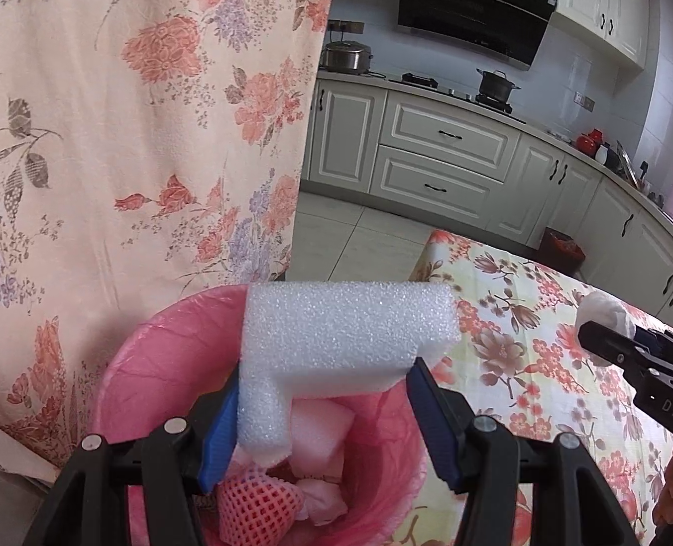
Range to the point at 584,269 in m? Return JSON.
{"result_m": 1.32}

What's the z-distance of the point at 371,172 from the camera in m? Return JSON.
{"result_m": 1.70}

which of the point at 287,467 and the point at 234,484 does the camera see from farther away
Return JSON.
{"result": "point at 287,467"}

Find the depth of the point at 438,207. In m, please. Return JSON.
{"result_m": 1.70}

